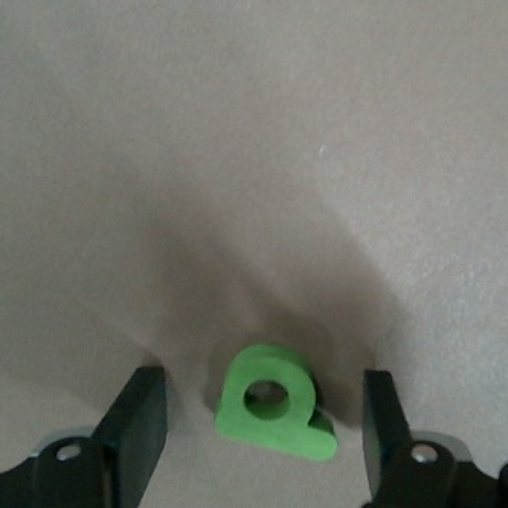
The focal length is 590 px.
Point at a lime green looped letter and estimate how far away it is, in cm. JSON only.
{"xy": [289, 426], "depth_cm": 14.8}
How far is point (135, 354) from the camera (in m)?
0.150
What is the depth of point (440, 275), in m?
0.153
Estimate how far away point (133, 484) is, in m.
0.130
